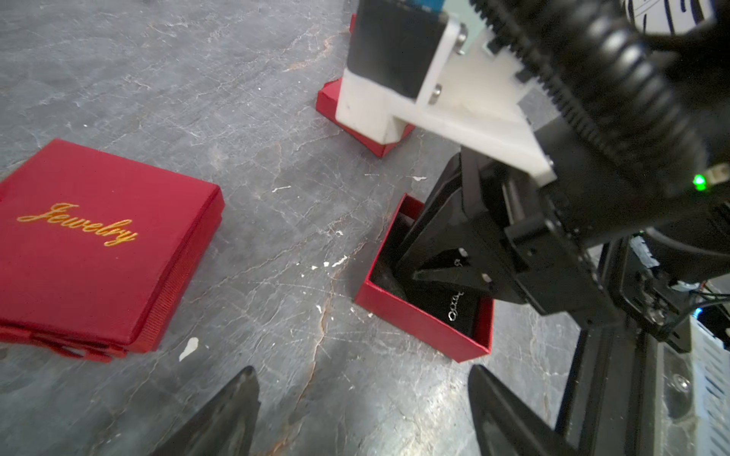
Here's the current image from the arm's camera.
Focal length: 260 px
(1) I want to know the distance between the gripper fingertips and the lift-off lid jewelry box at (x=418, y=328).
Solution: Estimated at 78 mm.
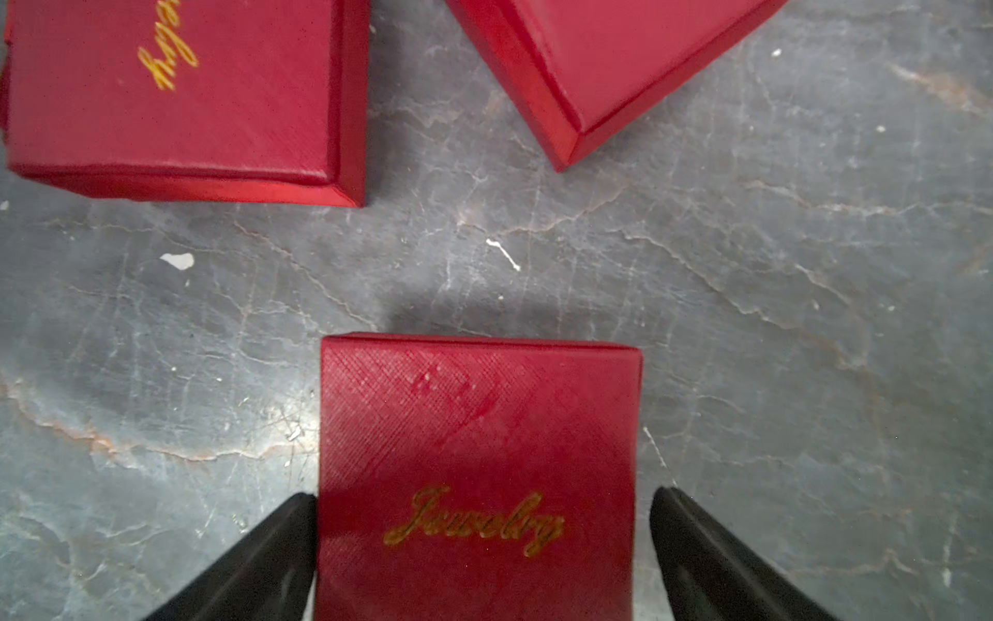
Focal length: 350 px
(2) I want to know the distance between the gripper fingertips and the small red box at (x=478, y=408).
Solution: Estimated at 29 mm.
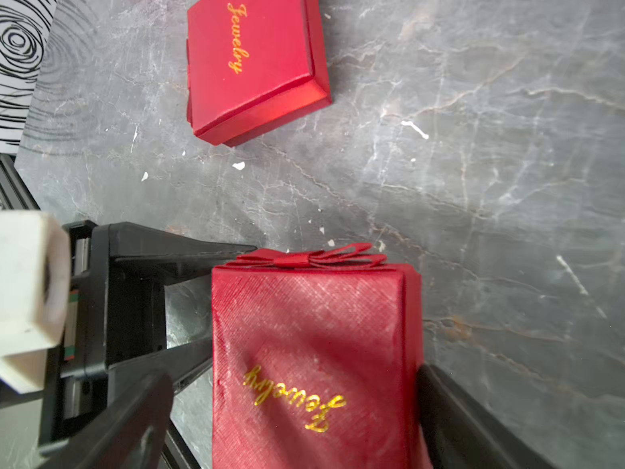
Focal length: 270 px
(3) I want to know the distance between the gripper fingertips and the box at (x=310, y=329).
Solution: Estimated at 18 mm.
